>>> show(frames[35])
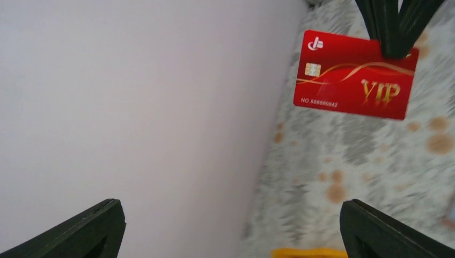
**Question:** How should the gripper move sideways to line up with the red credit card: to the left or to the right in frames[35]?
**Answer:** Right

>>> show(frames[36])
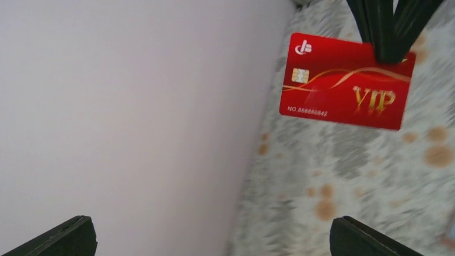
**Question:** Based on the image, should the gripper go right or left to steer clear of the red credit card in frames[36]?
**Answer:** Left

